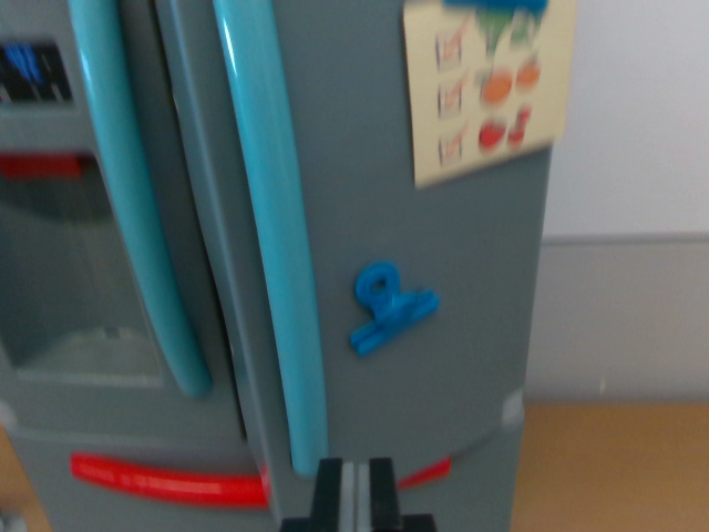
If you measured straight from the blue clip magnet at (388,307) to the red strip at (166,479) with a ruler, what would you get? A rough figure will do.
I get 8 inches.
How far does the camera sit from the red strip at (166,479)? A rough figure will do.
The red strip at (166,479) sits about 16 inches away.
Depth of the cream checklist card at (487,83) from the viewer? A rough figure will do.
That's 11 inches.
depth from camera for the blue clip magnet at (388,307)
A rough figure will do.
About 12 inches.
closer one? the point at (310,292) / the point at (120,500)
the point at (310,292)
Would you say the point at (64,441) is behind the point at (563,223), depth-wise, from the camera's view? Return a boolean.
false
Judging from the image, how far is the cream checklist card at (487,83) from the point at (358,296)? A rough figure will do.
approx 4 inches
For the point at (301,79) and the point at (358,296), which is farther from the camera?
It would be the point at (358,296).
